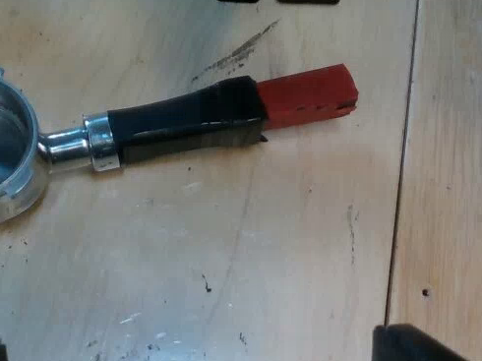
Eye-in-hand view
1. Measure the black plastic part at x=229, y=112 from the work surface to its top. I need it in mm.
27 mm.
